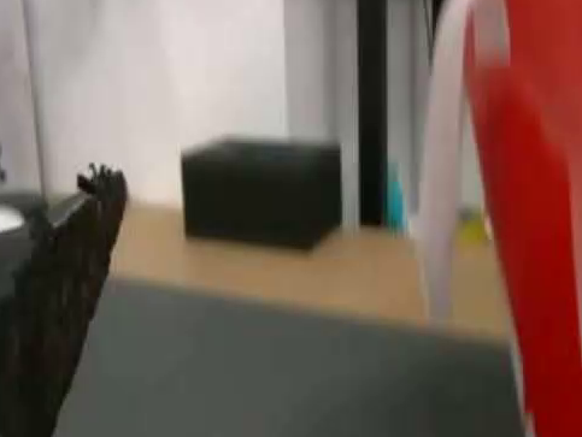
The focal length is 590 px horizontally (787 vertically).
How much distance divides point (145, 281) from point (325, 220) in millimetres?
253

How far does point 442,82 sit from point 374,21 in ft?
2.330

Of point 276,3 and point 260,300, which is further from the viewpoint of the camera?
point 276,3

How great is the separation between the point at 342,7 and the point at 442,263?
0.832 metres

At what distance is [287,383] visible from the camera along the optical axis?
0.526m

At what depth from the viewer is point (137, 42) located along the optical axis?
3.299 feet

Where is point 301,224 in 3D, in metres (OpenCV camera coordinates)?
(0.016, 0.006, 0.786)

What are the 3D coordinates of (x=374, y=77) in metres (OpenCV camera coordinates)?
(0.141, -0.177, 0.970)

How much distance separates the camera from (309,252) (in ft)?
2.605

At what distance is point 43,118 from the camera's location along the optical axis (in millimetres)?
1129

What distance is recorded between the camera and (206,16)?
3.079ft

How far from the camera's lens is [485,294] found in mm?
643

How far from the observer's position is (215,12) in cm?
93.0

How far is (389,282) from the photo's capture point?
693 mm

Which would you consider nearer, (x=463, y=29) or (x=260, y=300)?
(x=463, y=29)

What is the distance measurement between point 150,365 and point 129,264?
9.70 inches

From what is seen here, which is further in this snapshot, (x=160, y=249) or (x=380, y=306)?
(x=160, y=249)

